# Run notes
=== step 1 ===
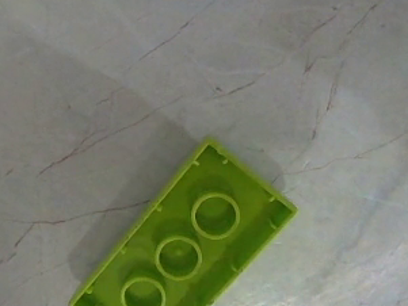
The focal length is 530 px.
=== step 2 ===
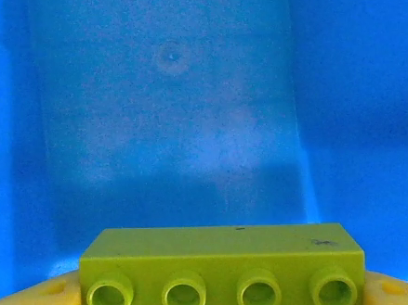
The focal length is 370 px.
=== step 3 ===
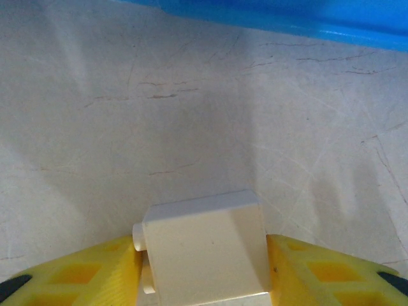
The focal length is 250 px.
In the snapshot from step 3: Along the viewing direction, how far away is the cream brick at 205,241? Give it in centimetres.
8.0cm.
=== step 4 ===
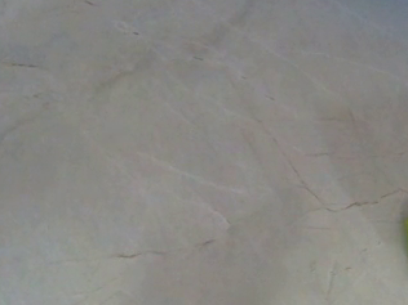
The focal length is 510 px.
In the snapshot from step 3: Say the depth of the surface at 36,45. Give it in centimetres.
8.3cm.
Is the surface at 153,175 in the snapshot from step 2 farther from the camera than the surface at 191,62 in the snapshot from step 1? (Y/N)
Y.
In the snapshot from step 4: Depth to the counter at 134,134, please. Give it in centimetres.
25.0cm.
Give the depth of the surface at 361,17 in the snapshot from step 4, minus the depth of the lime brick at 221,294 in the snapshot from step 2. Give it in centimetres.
16.1cm.
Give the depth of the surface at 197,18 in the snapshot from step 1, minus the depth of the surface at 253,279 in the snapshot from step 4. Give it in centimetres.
-8.4cm.
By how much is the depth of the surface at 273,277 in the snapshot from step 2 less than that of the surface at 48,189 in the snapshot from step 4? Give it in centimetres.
17.4cm.
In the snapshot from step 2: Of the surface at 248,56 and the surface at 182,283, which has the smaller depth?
The surface at 182,283.
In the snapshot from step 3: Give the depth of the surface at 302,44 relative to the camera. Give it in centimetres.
8.8cm.
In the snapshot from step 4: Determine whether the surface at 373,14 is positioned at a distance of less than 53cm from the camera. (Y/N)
Y.
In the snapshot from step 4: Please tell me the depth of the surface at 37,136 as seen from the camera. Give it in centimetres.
25.6cm.
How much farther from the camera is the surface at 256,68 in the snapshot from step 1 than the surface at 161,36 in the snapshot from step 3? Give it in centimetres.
6.7cm.
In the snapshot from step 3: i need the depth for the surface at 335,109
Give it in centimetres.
9.2cm.
